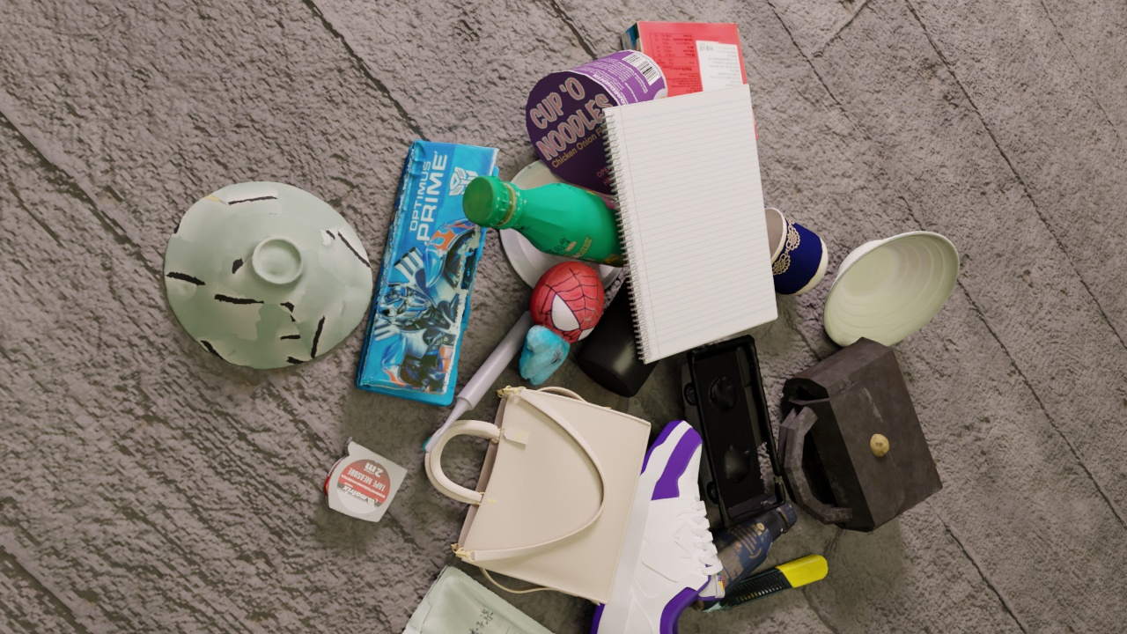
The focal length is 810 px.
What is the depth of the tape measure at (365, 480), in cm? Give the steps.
Edges: (378, 454), (345, 514)
Real size ≈ 6.2 cm
Apparent size = sqrt((378 - 345)^2 + (514 - 454)^2) = 68 px
Distance from the camera = focal length * real size / apparent size = 810 * 6.2 / 68 = 73.9 cm
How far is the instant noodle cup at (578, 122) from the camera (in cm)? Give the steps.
Edges: (635, 50), (563, 181)
Real size ≈ 15.5 cm
Apparent size = sqrt((635 - 563)^2 + (181 - 50)^2) = 149 px
Distance from the camera = focal length * real size / apparent size = 810 * 15.5 / 149 = 84.3 cm
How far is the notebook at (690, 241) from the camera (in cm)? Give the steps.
Edges: (674, 97), (714, 342)
Real size ≈ 24.6 cm
Apparent size = sqrt((714 - 674)^2 + (342 - 97)^2) = 248 px
Distance from the camera = focal length * real size / apparent size = 810 * 24.6 / 248 = 80.3 cm
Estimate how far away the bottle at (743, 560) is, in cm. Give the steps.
Edges: (694, 604), (794, 509)
Real size ≈ 15.1 cm
Apparent size = sqrt((794 - 694)^2 + (604 - 509)^2) = 138 px
Distance from the camera = focal length * real size / apparent size = 810 * 15.1 / 138 = 88.6 cm
